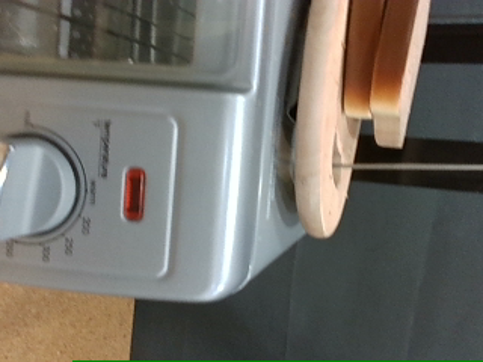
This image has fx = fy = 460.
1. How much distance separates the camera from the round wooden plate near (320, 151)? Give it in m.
0.174 m.
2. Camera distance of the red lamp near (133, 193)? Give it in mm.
163 mm.
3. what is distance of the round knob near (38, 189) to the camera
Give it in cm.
15.7 cm.
